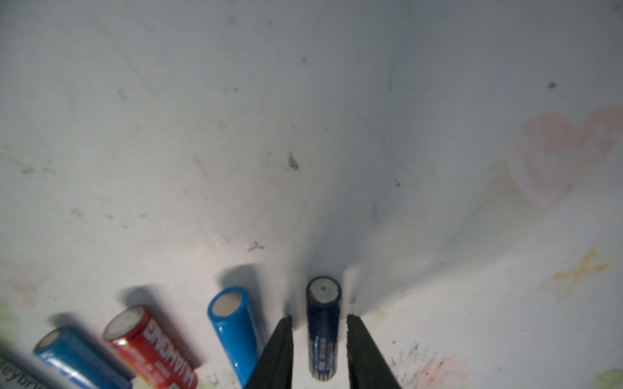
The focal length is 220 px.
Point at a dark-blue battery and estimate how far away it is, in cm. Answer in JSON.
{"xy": [323, 293], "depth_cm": 7.9}
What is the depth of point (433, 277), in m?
0.09
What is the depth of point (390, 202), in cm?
7.4
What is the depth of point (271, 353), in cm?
7.2
